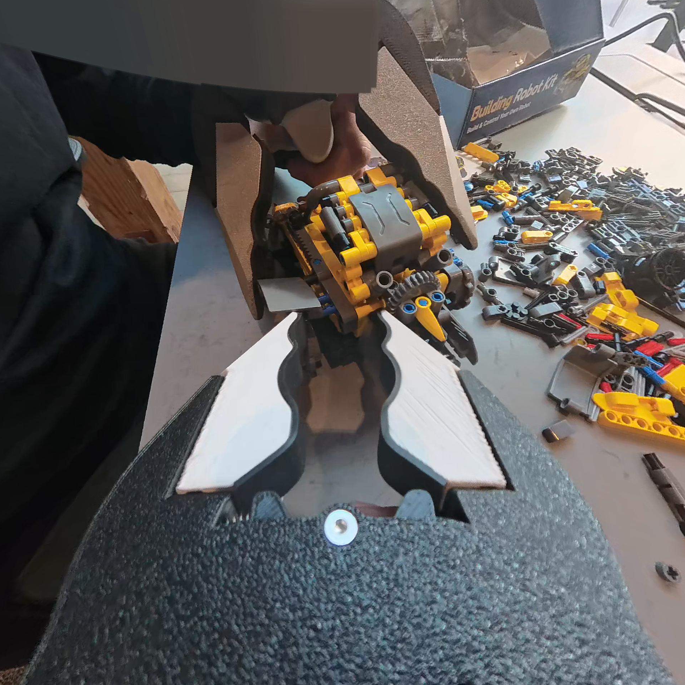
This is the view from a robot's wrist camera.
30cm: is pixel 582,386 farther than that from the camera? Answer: no
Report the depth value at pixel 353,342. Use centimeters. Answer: 17.9cm
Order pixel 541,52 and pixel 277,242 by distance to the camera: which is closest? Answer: pixel 277,242
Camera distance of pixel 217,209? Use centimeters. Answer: 15.5cm
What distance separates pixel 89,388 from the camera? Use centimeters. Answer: 23.4cm
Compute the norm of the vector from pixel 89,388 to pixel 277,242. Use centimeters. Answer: 19.6cm
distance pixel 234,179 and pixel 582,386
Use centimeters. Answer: 23.8cm
